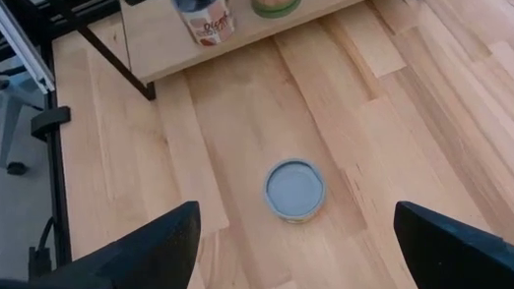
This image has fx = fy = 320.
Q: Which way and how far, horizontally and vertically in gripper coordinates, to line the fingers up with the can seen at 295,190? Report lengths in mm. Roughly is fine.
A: right 14 millimeters, then down 93 millimeters
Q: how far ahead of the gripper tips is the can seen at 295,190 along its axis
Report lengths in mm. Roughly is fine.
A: 206 millimeters
